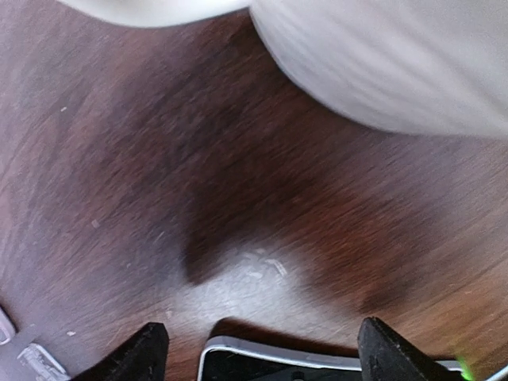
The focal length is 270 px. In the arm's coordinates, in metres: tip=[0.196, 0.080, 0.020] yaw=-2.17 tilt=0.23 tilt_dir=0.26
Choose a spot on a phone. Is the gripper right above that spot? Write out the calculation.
Phone: at (230, 357)
Going straight down, the gripper lands at: (268, 309)
Gap right in the image ≈ -0.016 m
Gap up in the image ≈ -0.024 m
Image right, in the arm's axes = (cos(yaw), sin(yaw)) = (cos(-2.17), sin(-2.17)) = (-0.564, -0.826)
Image up, in the arm's axes = (-sin(yaw), cos(yaw)) = (0.826, -0.564)
Move = gap right * image right + gap up * image up = -0.016 * (-0.564, -0.826) + (-0.024) * (0.826, -0.564) = (-0.011, 0.027) m
New position = tip + move = (0.196, 0.080) + (-0.011, 0.027) = (0.185, 0.107) m
Length of the move = sqrt((-0.011)^2 + 0.027^2) = 0.029 m
Lined up (within 0.02 m)? 0.029 >= 0.02, so no
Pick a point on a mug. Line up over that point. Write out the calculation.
Mug: at (408, 67)
Going straight down, the gripper lands at: (268, 309)
Gap right in the image ≈ 0.047 m
Gap up in the image ≈ 0.095 m
Image right, in the arm's axes = (cos(yaw), sin(yaw)) = (cos(-2.17), sin(-2.17)) = (-0.564, -0.826)
Image up, in the arm's axes = (-sin(yaw), cos(yaw)) = (0.826, -0.564)
Move = gap right * image right + gap up * image up = 0.047 * (-0.564, -0.826) + 0.095 * (0.826, -0.564) = (0.052, -0.092) m
New position = tip + move = (0.196, 0.080) + (0.052, -0.092) = (0.248, -0.012) m
Length of the move = sqrt(0.052^2 + (-0.092)^2) = 0.106 m
Lined up to begin with (within 0.02 m)? 0.106 >= 0.02, so no
